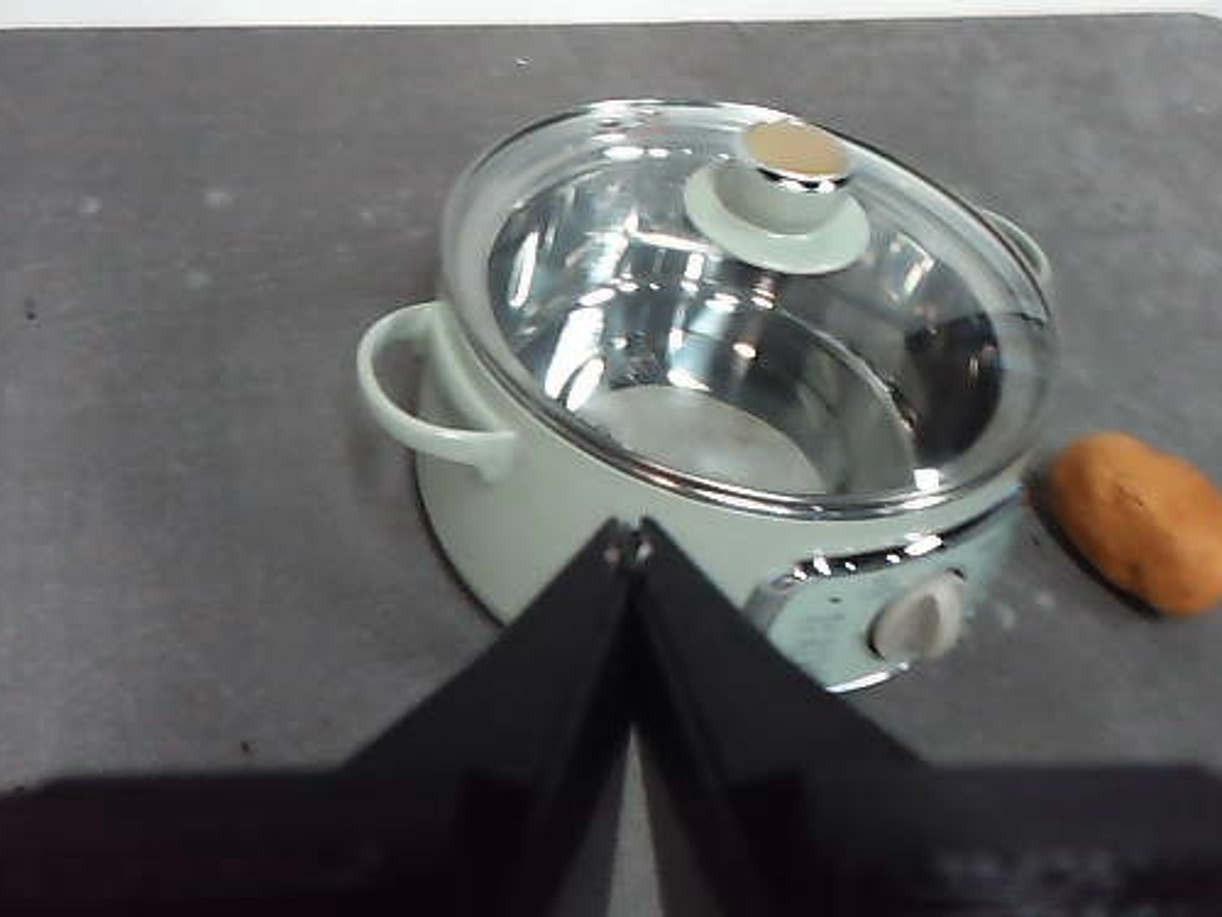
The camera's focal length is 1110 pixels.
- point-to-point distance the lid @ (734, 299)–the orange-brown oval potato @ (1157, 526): 21.1 cm
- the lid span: 23.2 cm
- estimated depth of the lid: 52.9 cm
